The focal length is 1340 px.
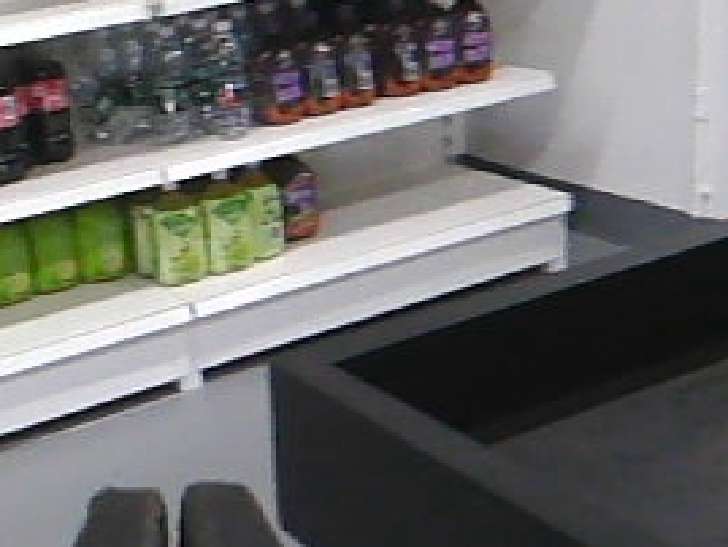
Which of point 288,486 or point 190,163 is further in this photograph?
point 190,163

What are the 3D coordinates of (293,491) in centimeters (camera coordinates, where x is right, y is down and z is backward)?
(-3.8, 11.7, -71.7)

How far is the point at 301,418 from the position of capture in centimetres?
69.8

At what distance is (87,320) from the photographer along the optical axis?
7.793 ft

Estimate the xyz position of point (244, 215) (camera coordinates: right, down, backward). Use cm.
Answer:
(-22.5, -10.9, -253.5)

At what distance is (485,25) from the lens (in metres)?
2.721

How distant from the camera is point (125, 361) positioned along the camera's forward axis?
7.823 ft

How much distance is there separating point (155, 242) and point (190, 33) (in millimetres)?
396

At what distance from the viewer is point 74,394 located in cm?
233.4

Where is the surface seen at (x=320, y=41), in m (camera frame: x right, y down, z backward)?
(-0.084, -0.446, -2.590)

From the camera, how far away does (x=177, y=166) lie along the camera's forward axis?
2388mm

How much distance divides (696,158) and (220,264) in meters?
0.983

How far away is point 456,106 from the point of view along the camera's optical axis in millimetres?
2689

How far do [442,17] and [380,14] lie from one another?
12.2 centimetres

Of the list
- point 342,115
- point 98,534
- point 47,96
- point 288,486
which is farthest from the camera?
point 342,115

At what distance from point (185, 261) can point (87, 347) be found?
27.4cm

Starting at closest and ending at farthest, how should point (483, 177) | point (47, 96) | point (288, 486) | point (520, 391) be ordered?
point (288, 486), point (520, 391), point (47, 96), point (483, 177)

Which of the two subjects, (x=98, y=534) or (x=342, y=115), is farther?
(x=342, y=115)

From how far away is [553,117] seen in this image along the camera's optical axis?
3094 mm

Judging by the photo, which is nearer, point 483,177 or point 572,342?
point 572,342

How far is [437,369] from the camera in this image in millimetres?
749

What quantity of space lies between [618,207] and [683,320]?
7.180ft

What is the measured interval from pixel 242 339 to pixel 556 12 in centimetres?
105.4
